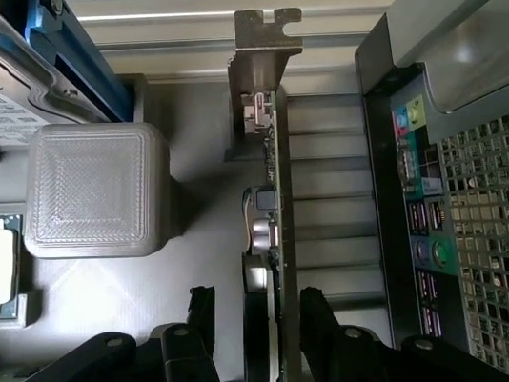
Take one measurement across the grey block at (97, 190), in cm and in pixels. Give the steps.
Actual span ≈ 2.8 cm
Endpoints: (97, 124), (97, 257)
Span in the image = 257 - 124 = 133 px
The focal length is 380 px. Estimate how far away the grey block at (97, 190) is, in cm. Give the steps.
Depth = focal length * actual span / span in the image = 380 * 2.8 / 133 = 8.0 cm
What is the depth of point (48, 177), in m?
0.078
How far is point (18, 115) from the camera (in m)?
0.146
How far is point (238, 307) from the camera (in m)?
0.206
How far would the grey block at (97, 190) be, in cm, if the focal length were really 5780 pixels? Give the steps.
Depth = focal length * actual span / span in the image = 5780 * 2.8 / 133 = 121.7 cm
